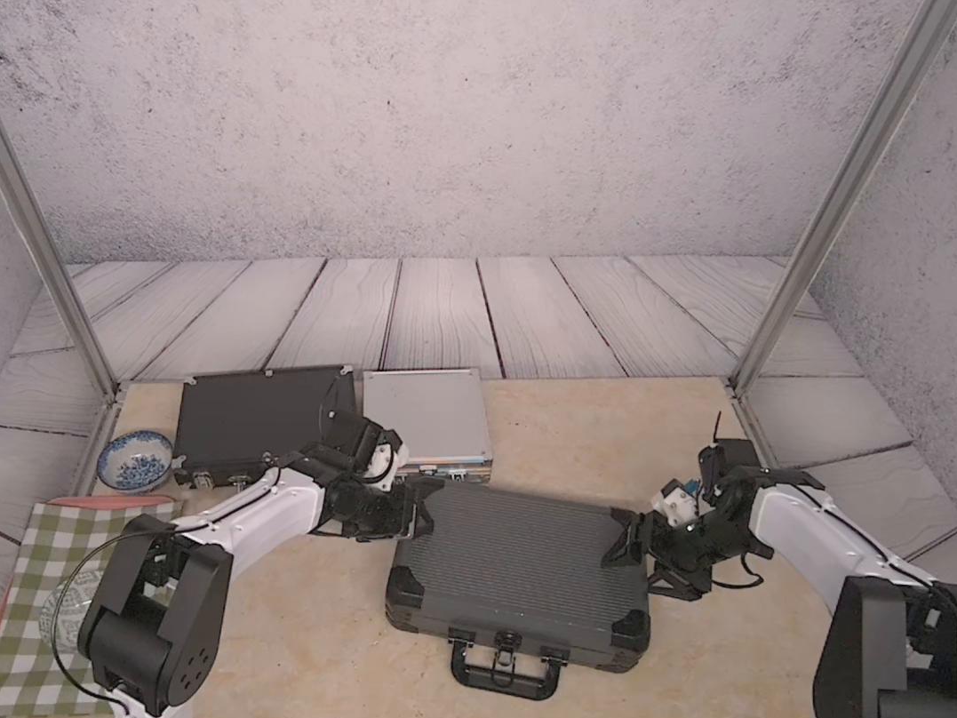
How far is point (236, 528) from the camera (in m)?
0.572
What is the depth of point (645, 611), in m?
0.845
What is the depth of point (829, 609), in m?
0.522
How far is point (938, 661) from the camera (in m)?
0.496
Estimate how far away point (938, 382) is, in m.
0.830
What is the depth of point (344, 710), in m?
0.859
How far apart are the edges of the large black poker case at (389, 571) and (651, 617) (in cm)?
33.2
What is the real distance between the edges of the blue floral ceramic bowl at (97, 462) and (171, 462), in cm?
11.4
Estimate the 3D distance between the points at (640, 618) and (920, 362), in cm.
49.1
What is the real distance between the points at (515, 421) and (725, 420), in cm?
37.1
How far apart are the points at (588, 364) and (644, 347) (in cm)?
10.2
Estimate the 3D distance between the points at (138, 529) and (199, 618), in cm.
8.9
